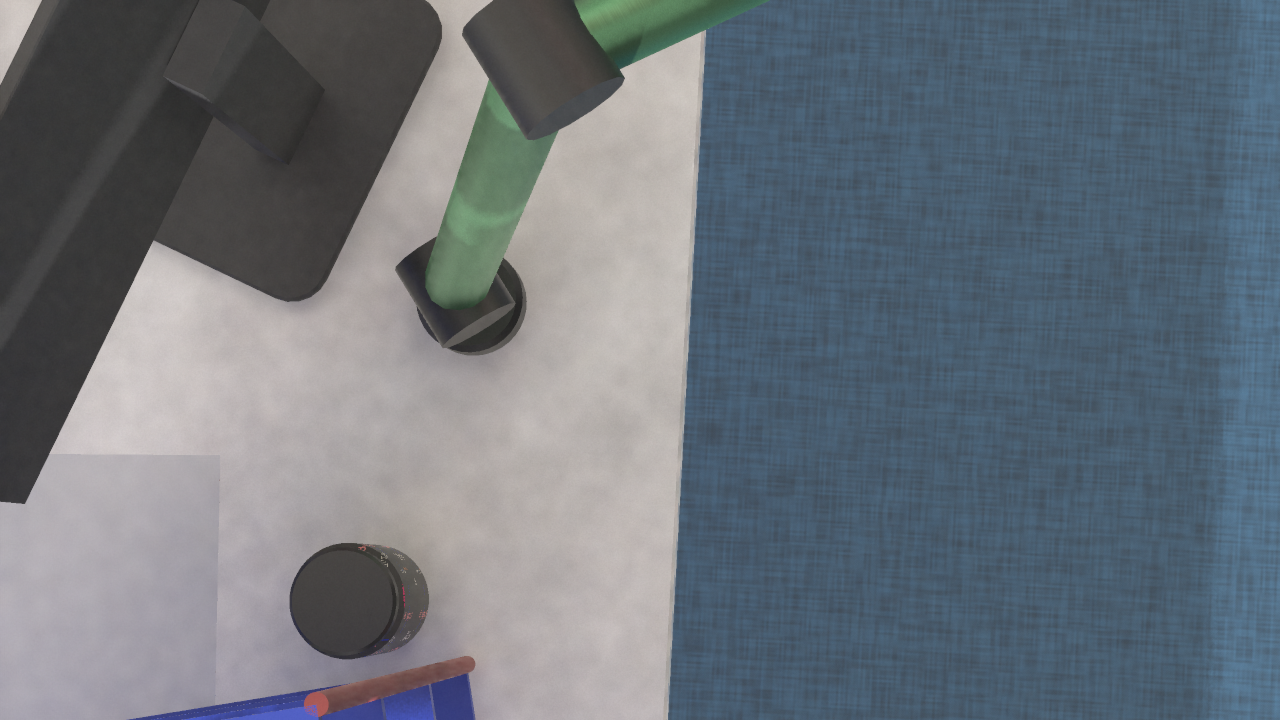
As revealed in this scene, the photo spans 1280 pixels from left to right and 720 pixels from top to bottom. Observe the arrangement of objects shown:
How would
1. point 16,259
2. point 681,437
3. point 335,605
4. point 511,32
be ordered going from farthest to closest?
point 681,437 → point 335,605 → point 16,259 → point 511,32

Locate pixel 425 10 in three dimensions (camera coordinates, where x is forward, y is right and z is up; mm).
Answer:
(1836, -141, 230)

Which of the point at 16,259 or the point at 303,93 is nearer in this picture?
the point at 16,259

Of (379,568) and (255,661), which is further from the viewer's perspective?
(255,661)

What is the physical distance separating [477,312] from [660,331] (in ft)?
0.555

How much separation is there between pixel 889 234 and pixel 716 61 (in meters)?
0.225

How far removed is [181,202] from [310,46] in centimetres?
13.3

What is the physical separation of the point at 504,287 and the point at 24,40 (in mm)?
437

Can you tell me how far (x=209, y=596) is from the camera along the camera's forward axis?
1.823 m

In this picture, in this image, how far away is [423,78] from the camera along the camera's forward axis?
72.34 inches

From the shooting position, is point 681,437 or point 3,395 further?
point 681,437

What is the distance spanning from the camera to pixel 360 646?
5.504ft

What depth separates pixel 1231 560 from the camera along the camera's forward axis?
8.205 feet

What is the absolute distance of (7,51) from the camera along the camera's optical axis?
185.9 centimetres

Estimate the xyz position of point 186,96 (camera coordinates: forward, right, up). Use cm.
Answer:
(163.5, -26.5, 15.4)

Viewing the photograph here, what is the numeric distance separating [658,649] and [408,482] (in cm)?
19.6

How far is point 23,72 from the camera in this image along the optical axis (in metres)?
1.353

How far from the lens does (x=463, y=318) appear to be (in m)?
1.695

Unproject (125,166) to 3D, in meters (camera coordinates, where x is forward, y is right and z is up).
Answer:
(1.582, -0.291, 0.110)

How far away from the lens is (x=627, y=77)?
183.5 centimetres

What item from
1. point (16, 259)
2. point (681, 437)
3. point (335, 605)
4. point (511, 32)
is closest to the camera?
point (511, 32)

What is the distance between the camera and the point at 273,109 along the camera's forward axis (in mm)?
1730

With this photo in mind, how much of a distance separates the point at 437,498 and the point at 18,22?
42.4 centimetres
